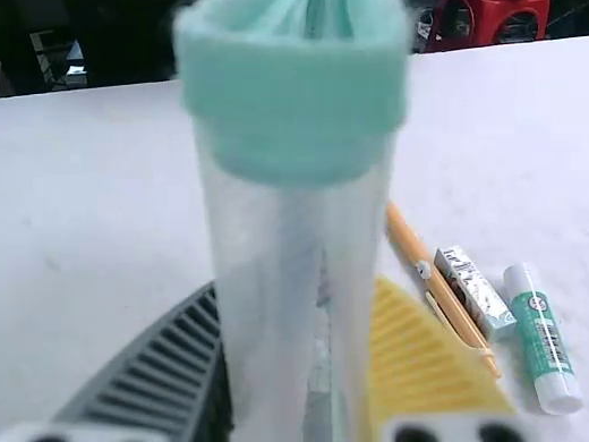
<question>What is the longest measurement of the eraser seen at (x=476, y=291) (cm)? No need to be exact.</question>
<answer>It measures roughly 6 centimeters.</answer>
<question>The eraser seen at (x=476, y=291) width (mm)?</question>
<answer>19 millimeters, roughly.</answer>
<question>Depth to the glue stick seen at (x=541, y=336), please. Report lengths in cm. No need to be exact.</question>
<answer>About 26 centimeters.</answer>
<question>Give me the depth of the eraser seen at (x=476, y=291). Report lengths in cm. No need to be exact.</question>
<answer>That's 29 centimeters.</answer>
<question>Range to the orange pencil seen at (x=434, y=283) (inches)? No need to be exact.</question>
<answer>Roughly 12 inches.</answer>
